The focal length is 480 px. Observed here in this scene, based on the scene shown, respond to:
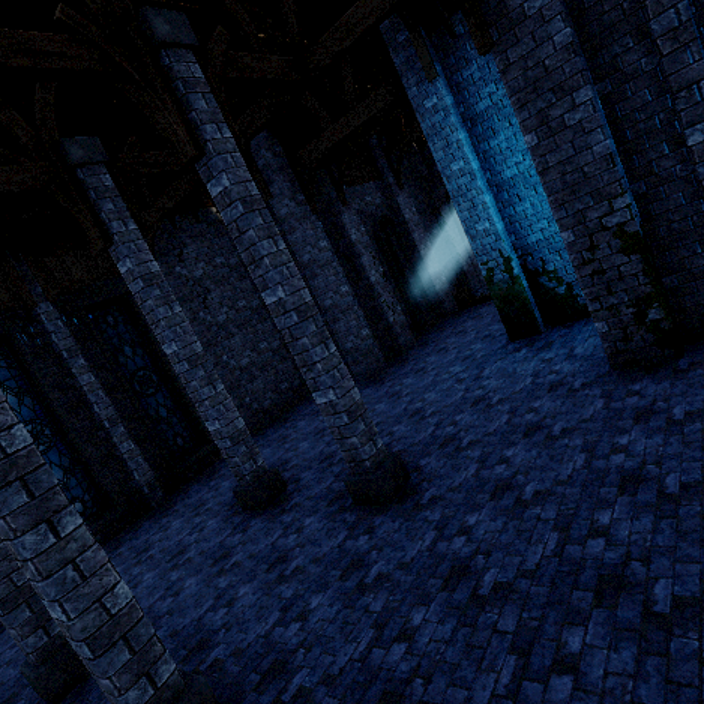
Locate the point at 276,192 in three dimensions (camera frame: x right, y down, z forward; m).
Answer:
(-2.22, -4.66, 14.27)

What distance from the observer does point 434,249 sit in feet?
66.6

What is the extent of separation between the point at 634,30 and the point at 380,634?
809 cm

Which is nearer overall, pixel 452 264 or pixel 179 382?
pixel 179 382

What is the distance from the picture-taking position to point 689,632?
3.37 meters

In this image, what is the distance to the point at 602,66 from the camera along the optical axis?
6.87m

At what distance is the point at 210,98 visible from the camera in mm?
6509

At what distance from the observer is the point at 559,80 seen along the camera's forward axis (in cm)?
678

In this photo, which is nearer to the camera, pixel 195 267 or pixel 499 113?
pixel 499 113

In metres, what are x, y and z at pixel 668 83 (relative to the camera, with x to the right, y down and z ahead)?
(4.21, -3.56, 6.52)

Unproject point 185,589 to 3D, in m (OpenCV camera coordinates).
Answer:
(-2.62, 3.73, 7.41)

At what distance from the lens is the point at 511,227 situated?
11301 millimetres

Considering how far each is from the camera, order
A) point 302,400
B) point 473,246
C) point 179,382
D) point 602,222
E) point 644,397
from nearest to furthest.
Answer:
1. point 644,397
2. point 602,222
3. point 473,246
4. point 179,382
5. point 302,400

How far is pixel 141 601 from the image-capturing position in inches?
303

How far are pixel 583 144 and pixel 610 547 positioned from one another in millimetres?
5430

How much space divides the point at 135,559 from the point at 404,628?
7.16 m

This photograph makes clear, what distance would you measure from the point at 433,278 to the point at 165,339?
41.3 feet

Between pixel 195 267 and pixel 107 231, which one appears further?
pixel 195 267

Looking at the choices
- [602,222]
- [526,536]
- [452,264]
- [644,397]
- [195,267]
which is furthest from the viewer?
[452,264]

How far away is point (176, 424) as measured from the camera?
13.7 m

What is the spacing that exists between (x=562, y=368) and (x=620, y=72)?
473 cm

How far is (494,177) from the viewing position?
1109 centimetres

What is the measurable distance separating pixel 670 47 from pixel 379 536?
7.44 m
